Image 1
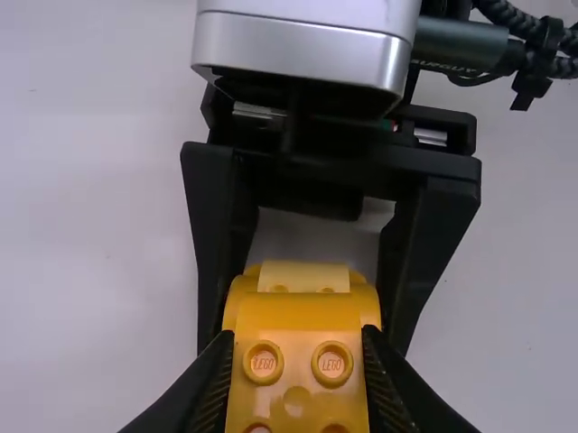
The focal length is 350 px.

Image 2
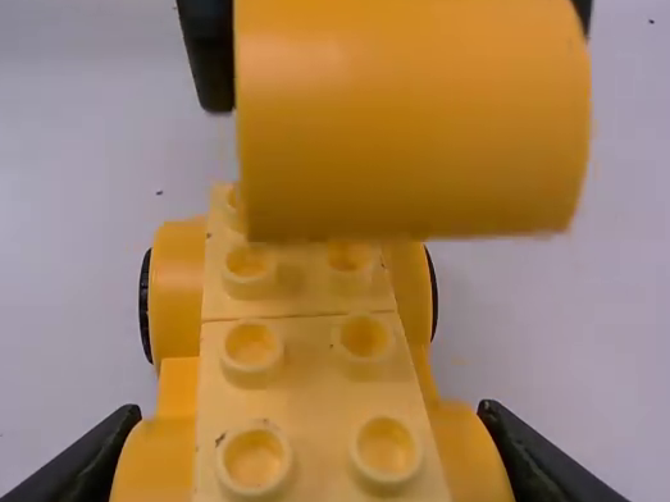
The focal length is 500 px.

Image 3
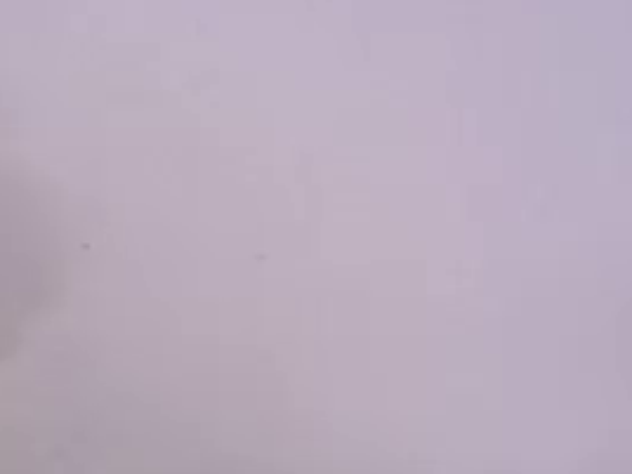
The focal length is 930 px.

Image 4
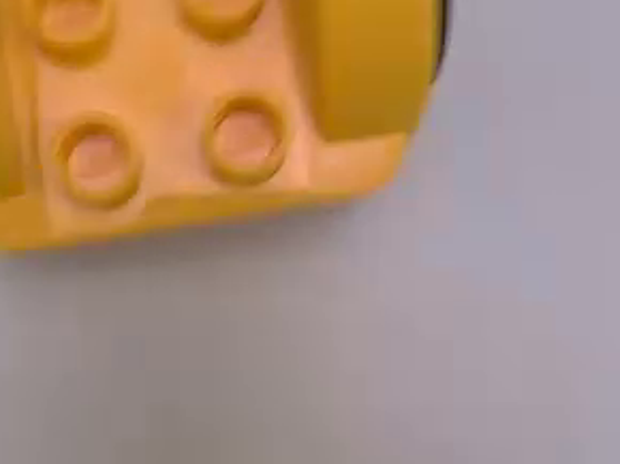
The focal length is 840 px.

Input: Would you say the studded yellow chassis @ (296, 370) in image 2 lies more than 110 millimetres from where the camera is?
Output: No
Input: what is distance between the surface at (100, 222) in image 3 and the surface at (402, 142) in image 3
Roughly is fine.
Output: Around 73 millimetres.
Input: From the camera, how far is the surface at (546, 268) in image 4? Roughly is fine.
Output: Estimated at 116 millimetres.
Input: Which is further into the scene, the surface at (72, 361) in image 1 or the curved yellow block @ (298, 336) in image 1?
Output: Farther: the surface at (72, 361) in image 1
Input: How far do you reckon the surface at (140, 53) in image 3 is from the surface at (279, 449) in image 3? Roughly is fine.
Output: Best guess: 88 millimetres.
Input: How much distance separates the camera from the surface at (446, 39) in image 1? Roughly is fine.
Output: 78 millimetres, roughly.
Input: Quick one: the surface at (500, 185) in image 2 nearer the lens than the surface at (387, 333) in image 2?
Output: Yes
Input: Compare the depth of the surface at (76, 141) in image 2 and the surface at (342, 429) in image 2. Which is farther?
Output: The surface at (76, 141) in image 2, it's more distant.
